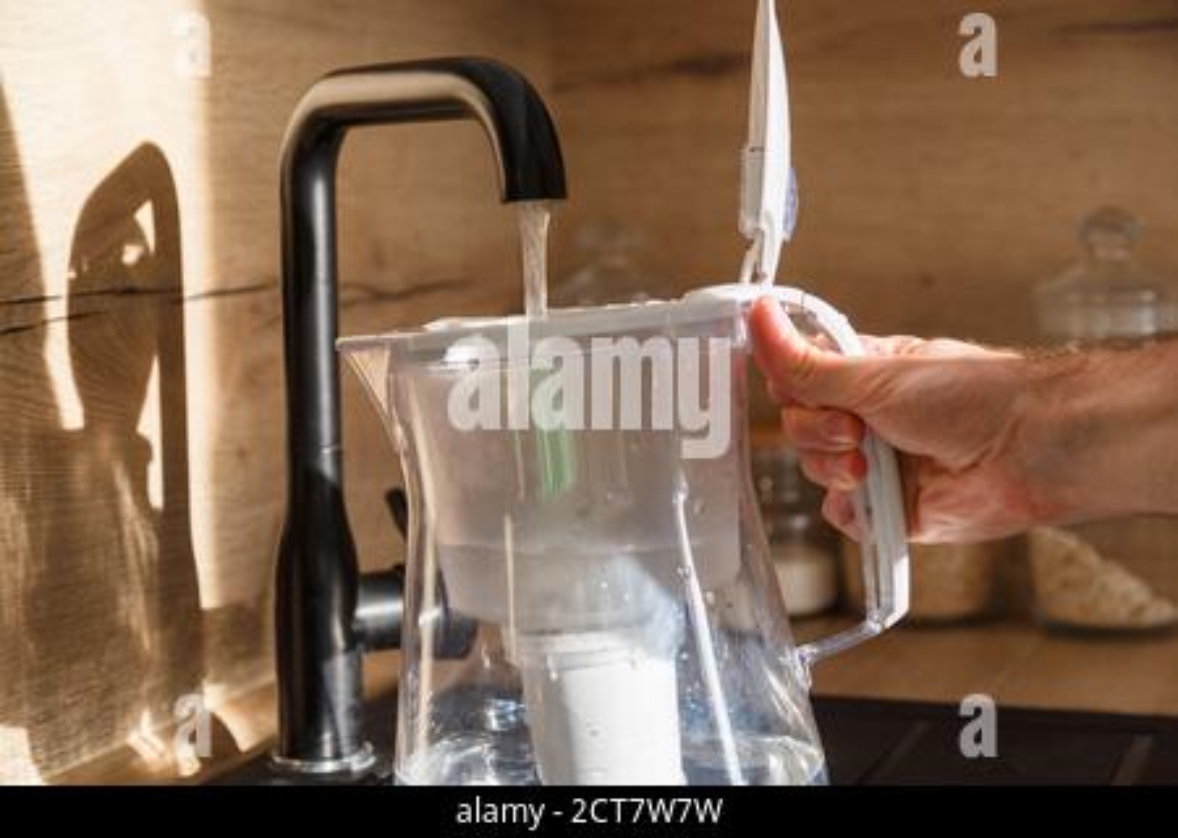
camera proximity the white filter cartridge vs the curved faucet spout: the white filter cartridge
the spot at (27,155) depth value: 4.8 ft
the clear plastic jug distance to camera: 4.1 ft
distance camera to the pitcher handle: 4.4 ft
